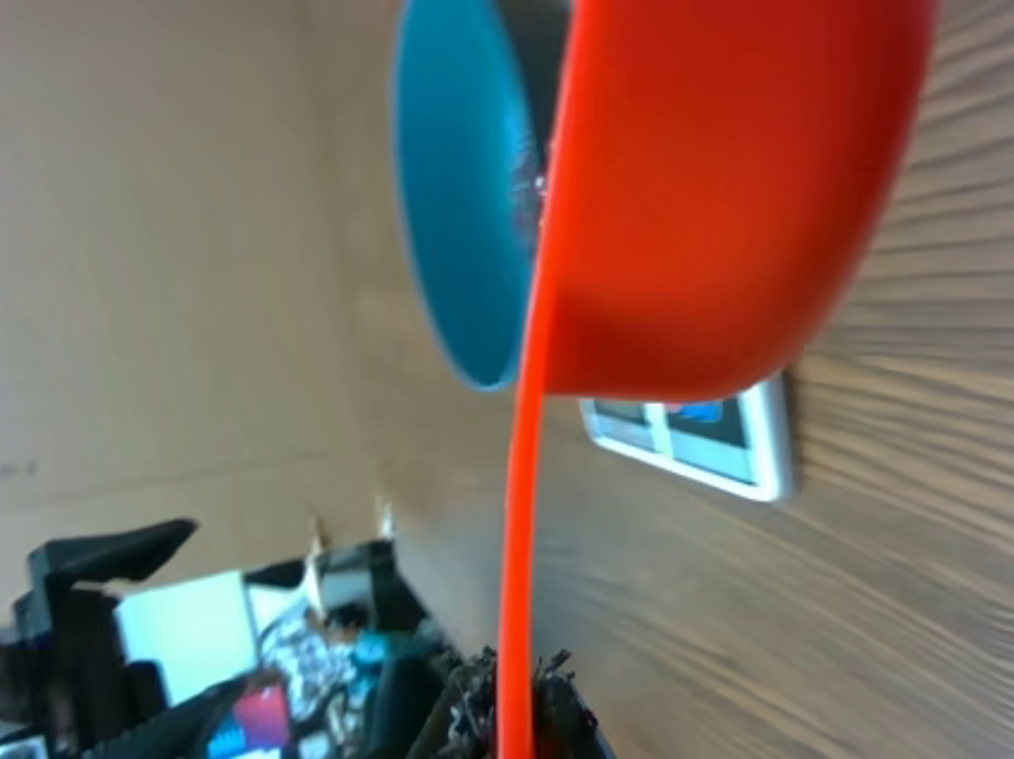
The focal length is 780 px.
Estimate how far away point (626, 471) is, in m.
0.454
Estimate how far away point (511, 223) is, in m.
0.401
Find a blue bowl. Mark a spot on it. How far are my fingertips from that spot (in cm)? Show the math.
Where the fingertips would meet: pixel (527, 710), depth ≈ 9.5 cm
Blue bowl: pixel (459, 96), depth ≈ 36.9 cm
Ahead = object depth - fingertip depth = 36.9 - 9.5 = 27.4 cm
Right of the fingertips ≈ -3.3 cm
Down from the fingertips ≈ -19.2 cm
Straight-line distance = sqrt(ahead^2 + right^2 + down^2) = sqrt(27.4^2 + (-3.3)^2 + (-19.2)^2) = 33.6 cm
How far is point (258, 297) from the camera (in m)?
1.043
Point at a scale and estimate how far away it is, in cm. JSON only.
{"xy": [719, 442], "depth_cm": 33.2}
